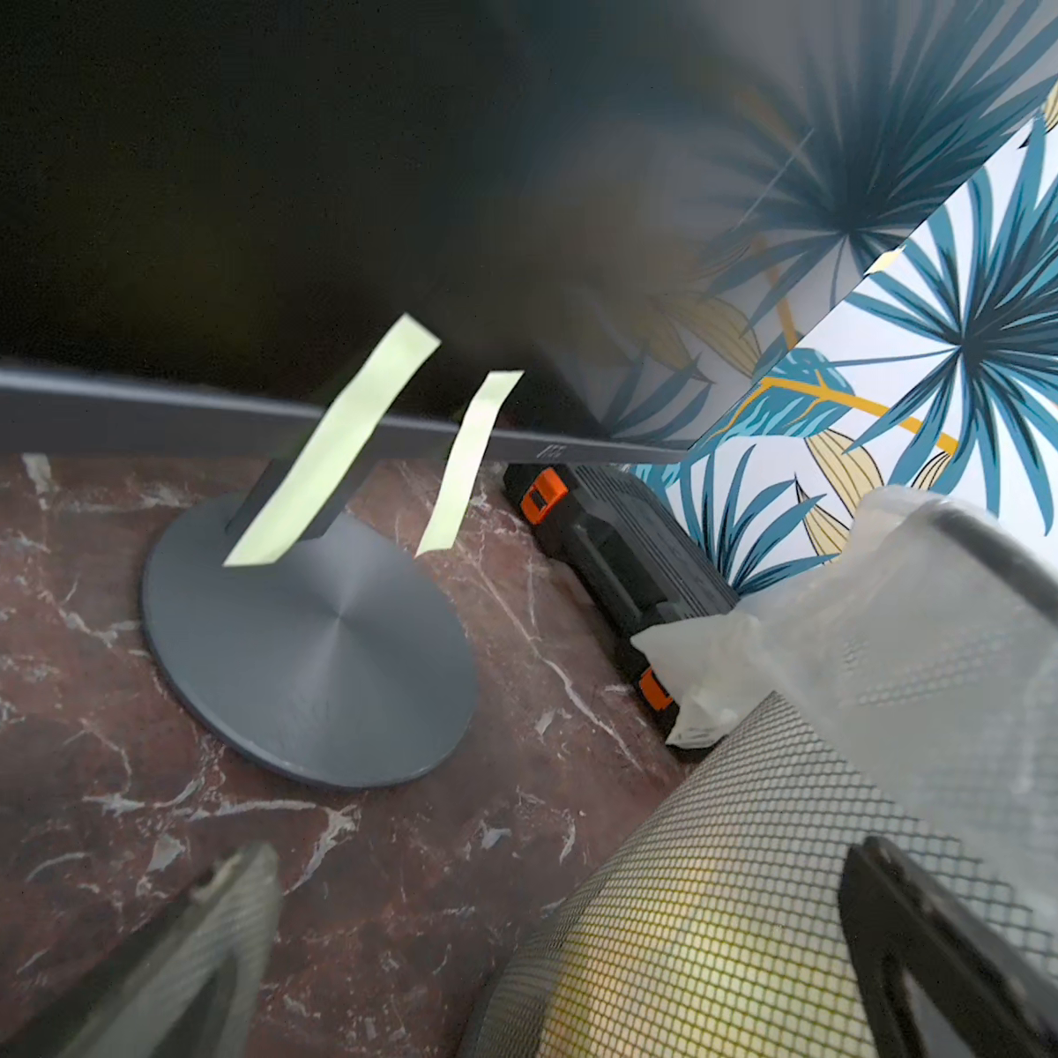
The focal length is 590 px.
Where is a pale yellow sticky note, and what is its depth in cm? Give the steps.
Position in the image: (345, 428)
Edges: (248, 565), (420, 324)
Size in pixels = sqrt((420 - 248)^2 + (565 - 324)^2) = 296 px
True size: about 7.5 cm
Depth = focal length * true size / size in pixels = 590 * 7.5 / 296 = 14.9 cm
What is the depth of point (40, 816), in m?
0.207
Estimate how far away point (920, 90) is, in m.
0.237
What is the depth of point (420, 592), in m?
0.422
